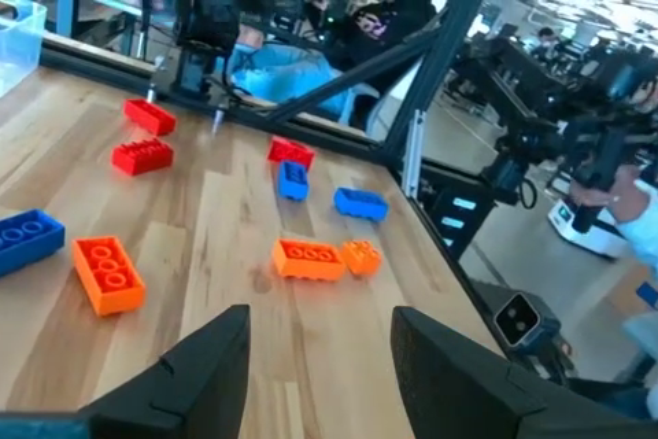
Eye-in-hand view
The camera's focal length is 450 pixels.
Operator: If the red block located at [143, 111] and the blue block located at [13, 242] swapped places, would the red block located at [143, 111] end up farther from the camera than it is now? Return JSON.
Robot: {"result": "no"}
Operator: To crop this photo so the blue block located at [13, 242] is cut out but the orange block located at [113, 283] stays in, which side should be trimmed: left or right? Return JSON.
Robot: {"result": "left"}
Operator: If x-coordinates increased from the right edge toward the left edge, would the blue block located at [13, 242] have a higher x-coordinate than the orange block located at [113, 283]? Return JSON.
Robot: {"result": "yes"}
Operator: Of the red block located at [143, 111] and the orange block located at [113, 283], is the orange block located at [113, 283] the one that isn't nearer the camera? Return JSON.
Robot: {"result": "no"}
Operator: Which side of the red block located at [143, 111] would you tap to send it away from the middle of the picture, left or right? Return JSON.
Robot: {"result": "right"}
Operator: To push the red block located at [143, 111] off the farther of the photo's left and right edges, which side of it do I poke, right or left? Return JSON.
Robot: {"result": "left"}
